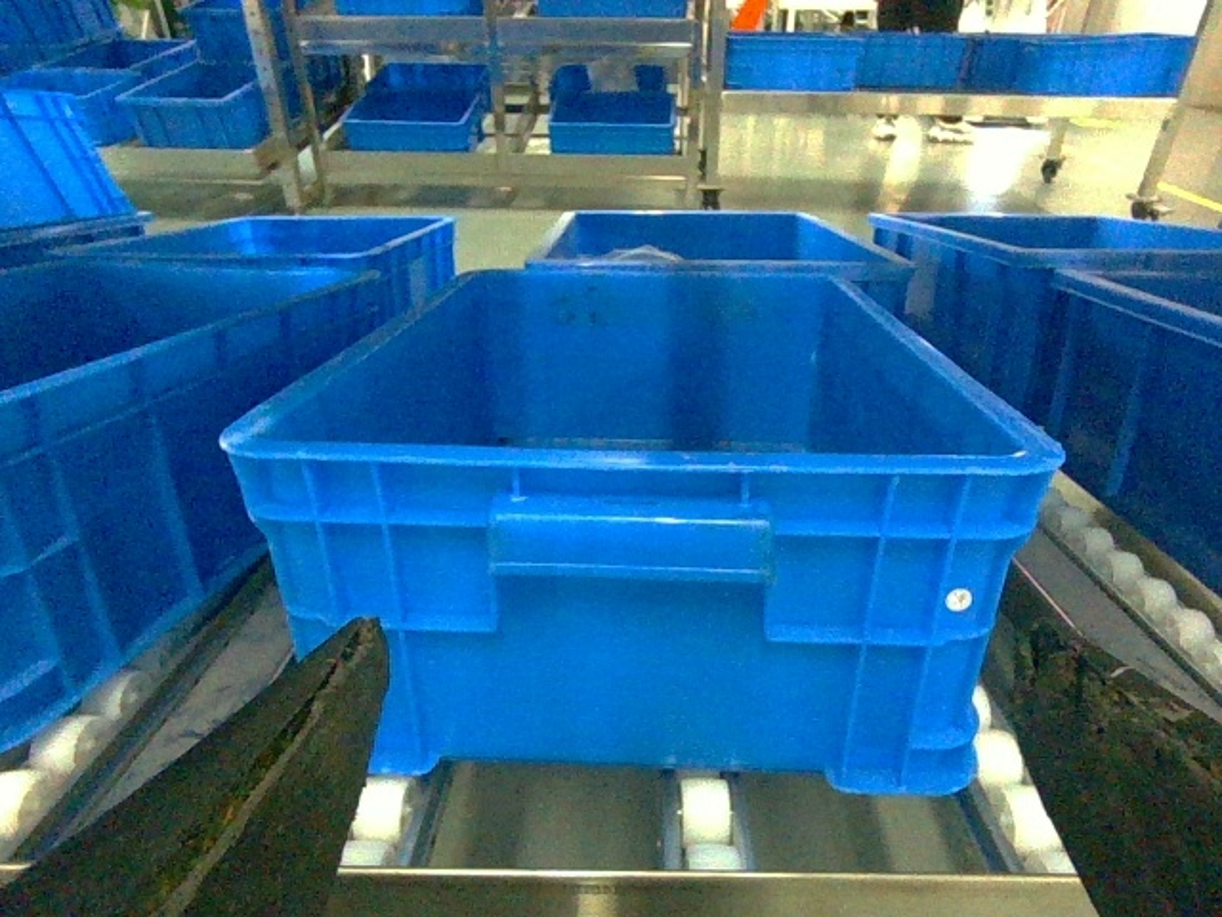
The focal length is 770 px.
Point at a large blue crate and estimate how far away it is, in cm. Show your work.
Position in the image: (655, 520)
Edge pixels: (249, 507), (1022, 541)
Span in pixels = sqrt((1022 - 249)^2 + (541 - 507)^2) = 774 px
True span ≈ 29.4 cm
Distance from the camera = focal length * true span / span in pixels = 770 * 29.4 / 774 = 29.2 cm
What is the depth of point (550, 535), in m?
0.273
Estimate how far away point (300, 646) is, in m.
0.321
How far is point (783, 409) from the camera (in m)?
0.681
